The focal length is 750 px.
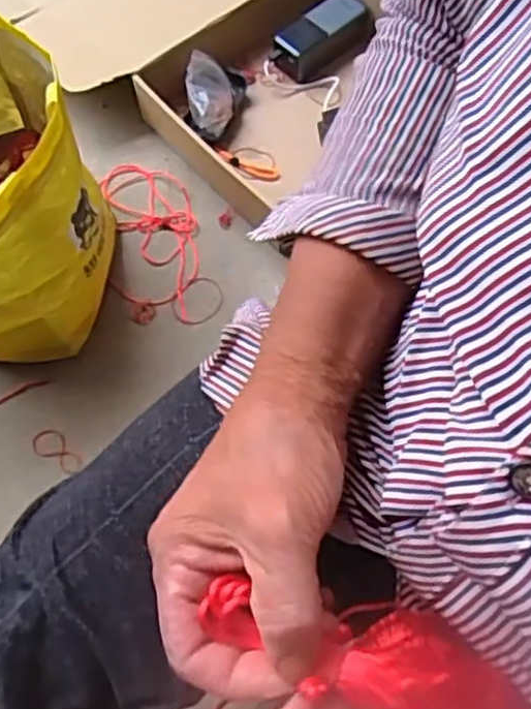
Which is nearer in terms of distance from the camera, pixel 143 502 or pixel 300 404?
pixel 300 404

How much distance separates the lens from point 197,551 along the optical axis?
0.301m

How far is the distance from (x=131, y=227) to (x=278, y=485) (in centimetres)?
61.8

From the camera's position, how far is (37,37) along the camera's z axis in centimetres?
98.8

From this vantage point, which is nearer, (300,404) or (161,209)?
(300,404)

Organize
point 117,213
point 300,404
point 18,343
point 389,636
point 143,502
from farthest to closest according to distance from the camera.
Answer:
point 117,213 → point 18,343 → point 143,502 → point 389,636 → point 300,404

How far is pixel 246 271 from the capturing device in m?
0.844

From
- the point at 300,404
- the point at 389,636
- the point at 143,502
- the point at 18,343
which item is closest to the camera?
the point at 300,404

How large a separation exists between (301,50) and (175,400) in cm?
60.9

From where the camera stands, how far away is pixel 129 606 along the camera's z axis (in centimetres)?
41.8

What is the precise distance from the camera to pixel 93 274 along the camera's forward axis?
0.760 m

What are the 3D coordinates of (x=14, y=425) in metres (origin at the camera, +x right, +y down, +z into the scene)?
(-0.256, 0.070, 0.781)

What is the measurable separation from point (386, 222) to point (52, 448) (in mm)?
534

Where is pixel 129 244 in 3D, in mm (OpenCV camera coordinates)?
(-156, -127, 852)

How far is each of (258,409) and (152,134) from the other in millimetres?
656

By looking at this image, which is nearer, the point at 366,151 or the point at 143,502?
the point at 366,151

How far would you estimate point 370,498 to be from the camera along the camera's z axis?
0.367 metres

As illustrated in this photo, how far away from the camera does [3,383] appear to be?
796 millimetres

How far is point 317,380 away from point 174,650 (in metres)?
0.118

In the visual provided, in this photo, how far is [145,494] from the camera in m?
0.414

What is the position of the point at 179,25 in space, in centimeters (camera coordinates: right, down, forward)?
(-12.5, -47.8, 104.4)

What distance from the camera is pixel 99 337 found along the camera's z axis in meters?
0.815

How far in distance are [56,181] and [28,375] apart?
0.804 ft
